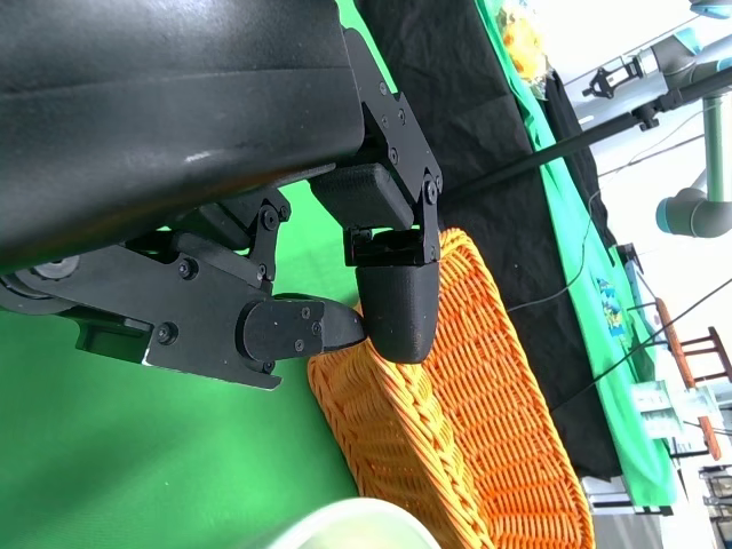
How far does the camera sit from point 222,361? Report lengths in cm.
Approximately 9.1cm.
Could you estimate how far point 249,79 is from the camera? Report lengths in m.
Estimated at 0.062m.
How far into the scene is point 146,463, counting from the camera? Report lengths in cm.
The camera is 18.7cm from point 146,463.
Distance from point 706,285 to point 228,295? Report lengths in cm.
Approximately 193.9cm.
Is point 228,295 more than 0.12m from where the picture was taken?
No.
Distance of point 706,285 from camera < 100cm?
No.
